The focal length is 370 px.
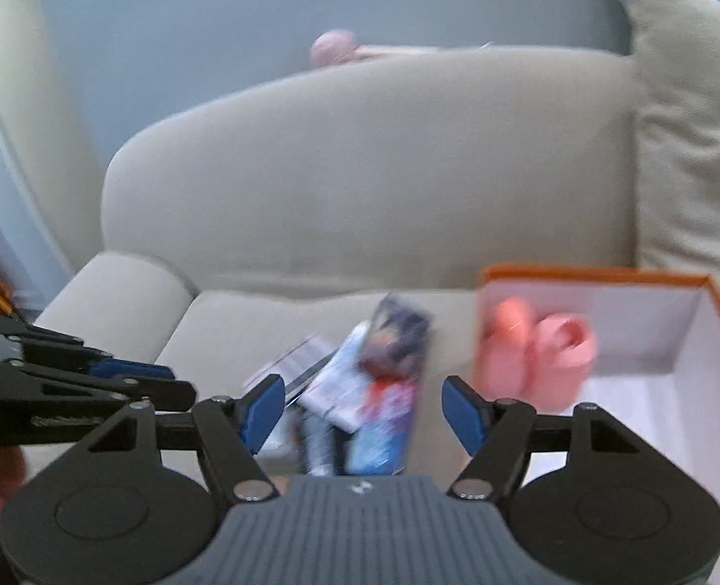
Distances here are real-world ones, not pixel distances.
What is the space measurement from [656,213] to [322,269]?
44.4 cm

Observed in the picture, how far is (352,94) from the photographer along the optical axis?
1.429ft

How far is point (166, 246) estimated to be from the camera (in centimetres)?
60.4

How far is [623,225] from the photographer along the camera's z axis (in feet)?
1.142

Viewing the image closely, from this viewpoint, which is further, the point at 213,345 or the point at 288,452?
the point at 213,345

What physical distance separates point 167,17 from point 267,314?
27.37 inches

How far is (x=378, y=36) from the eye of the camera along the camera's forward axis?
51.8 centimetres

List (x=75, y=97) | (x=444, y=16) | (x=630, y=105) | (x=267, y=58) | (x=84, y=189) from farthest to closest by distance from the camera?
(x=84, y=189) > (x=75, y=97) > (x=267, y=58) > (x=444, y=16) > (x=630, y=105)

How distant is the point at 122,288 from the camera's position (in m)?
0.539

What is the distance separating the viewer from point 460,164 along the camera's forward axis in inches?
16.48

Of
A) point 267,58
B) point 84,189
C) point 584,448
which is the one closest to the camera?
point 584,448

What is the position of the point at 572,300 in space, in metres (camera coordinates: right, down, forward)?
(0.194, 0.007, 0.296)

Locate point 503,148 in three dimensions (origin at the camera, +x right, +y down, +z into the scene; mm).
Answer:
(173, -173, 395)

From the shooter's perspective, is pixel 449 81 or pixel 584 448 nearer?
pixel 584 448

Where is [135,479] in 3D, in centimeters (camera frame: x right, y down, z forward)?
(-4.1, 3.4, 5.2)

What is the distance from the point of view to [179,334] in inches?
19.98

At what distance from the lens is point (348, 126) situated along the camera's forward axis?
44.5cm

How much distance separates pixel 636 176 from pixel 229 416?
403mm

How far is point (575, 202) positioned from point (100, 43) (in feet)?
3.576

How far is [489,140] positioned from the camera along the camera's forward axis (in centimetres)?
39.7

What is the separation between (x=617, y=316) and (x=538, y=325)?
0.285ft

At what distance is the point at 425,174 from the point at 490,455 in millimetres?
416

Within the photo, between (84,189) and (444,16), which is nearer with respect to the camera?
(444,16)
